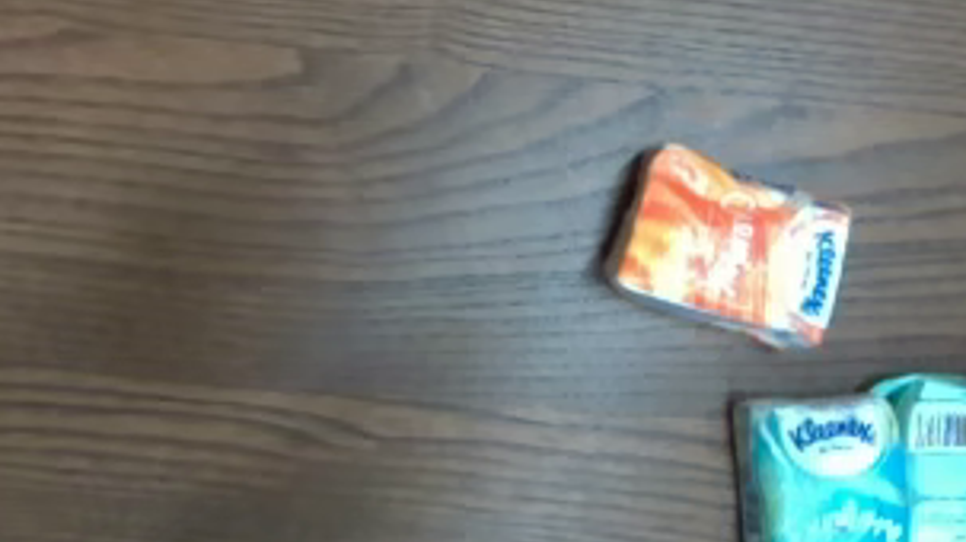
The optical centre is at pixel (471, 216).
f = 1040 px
(1) Estimate the offset from the camera to the barcode label in m, expressed along x right, y down, z forward.
Solution: (0.165, 0.074, 0.355)
